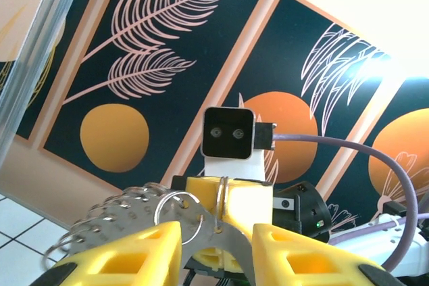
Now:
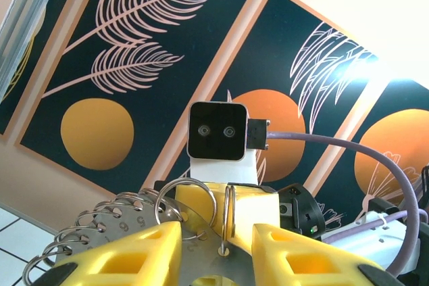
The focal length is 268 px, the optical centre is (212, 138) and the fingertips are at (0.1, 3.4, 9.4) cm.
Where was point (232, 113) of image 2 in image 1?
[240, 117]
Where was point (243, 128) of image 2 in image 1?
[250, 130]
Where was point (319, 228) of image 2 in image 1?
[326, 223]
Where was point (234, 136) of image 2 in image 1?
[242, 138]
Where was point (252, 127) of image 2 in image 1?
[259, 130]
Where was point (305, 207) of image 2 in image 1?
[311, 203]
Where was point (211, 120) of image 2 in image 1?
[222, 123]
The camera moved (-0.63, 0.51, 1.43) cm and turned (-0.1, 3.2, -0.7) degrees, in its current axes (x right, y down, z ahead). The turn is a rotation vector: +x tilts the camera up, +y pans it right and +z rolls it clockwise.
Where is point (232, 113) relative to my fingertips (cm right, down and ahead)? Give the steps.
In image 1: (240, 117)
Lens distortion: small
Corrected for the turn = (240, 117) rotated by (0.1, -3.2, 0.7) degrees = (225, 117)
Parallax in x = 225 - 232 = -7 px, too small to triangulate
Depth by eye: about 19.5 cm
Right of the camera = (x - centre x) * depth / focal length = (232 - 212) * 19.5 / 268 = 1.5 cm
Down from the camera = (y - centre y) * depth / focal length = (113 - 138) * 19.5 / 268 = -1.8 cm
From the fingertips = (right, down, depth) - fingertips = (1.5, -1.8, 19.5) - (0.1, 3.4, 9.4) = (1.4, -5.2, 10.1) cm
Would the fingertips close on that exact spot? no
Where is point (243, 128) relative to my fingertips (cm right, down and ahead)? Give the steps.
In image 1: (250, 130)
Lens distortion: small
Corrected for the turn = (250, 130) rotated by (0.1, -3.2, 0.7) degrees = (235, 130)
Parallax in x = 235 - 243 = -8 px, too small to triangulate
Depth by eye: about 19.5 cm
Right of the camera = (x - centre x) * depth / focal length = (243 - 212) * 19.5 / 268 = 2.3 cm
Down from the camera = (y - centre y) * depth / focal length = (128 - 138) * 19.5 / 268 = -0.7 cm
From the fingertips = (right, down, depth) - fingertips = (2.3, -0.7, 19.5) - (0.1, 3.4, 9.4) = (2.2, -4.1, 10.1) cm
Would the fingertips close on that exact spot? no
